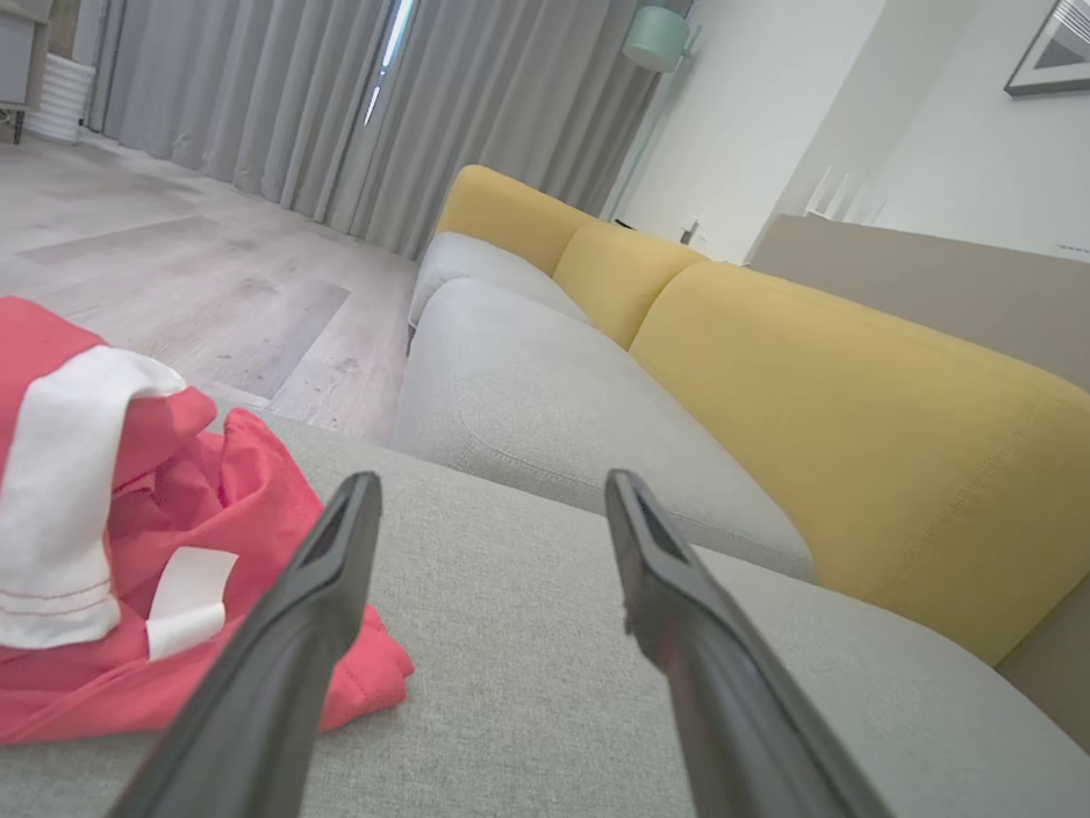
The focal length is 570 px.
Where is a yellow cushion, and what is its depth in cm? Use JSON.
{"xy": [951, 472], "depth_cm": 70.2}
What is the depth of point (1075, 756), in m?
0.485
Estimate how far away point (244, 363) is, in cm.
133.6
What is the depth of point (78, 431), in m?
0.178
